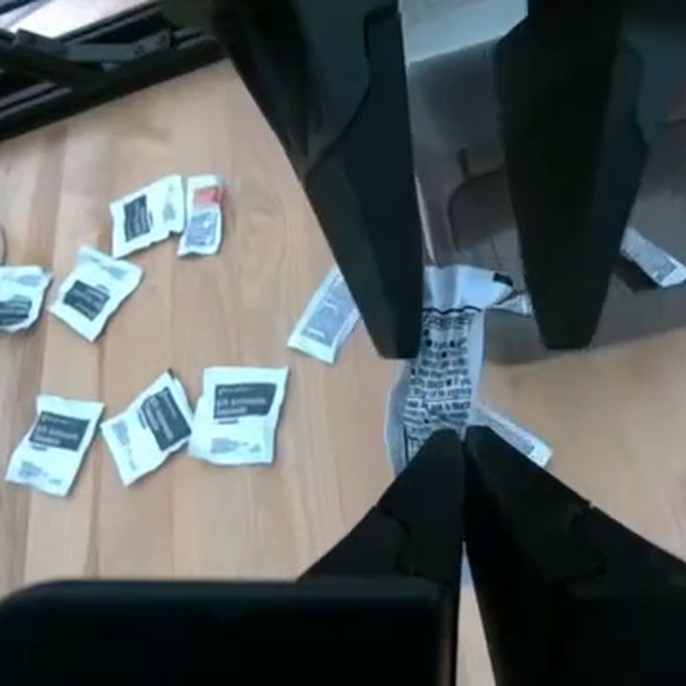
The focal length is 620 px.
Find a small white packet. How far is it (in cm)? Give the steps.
Pixel: (48, 454)
Endpoints: (35, 486), (72, 400)
Size in pixels = sqrt((72 - 35)^2 + (486 - 400)^2) = 94 px
Actual size: about 5.3 cm
Distance from the camera = focal length * actual size / size in pixels = 620 * 5.3 / 94 = 35.0 cm
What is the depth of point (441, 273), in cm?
11.0
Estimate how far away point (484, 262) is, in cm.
33.8
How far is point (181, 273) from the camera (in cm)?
39.4
